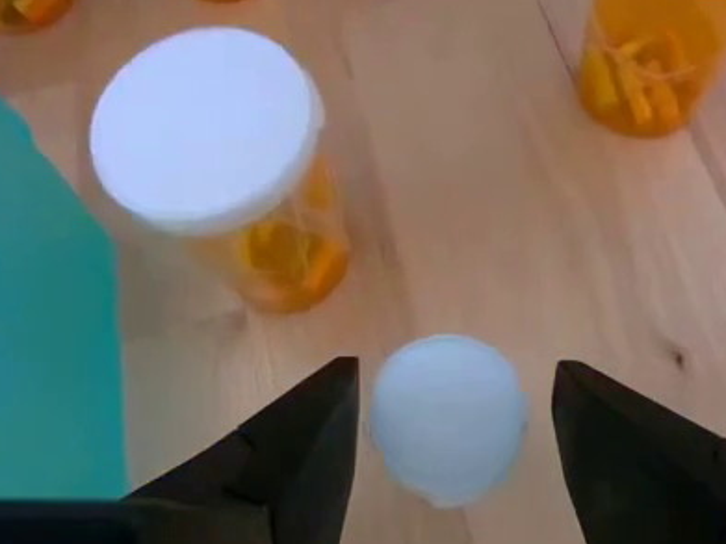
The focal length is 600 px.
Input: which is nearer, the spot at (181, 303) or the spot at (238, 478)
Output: The nearer one is the spot at (238, 478).
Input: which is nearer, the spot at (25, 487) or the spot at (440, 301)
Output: The nearer one is the spot at (25, 487).
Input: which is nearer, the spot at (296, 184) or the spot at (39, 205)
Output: The nearer one is the spot at (296, 184).
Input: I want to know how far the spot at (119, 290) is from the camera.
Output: It's about 18.6 centimeters away.
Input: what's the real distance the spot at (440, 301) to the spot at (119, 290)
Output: roughly 9.7 centimeters
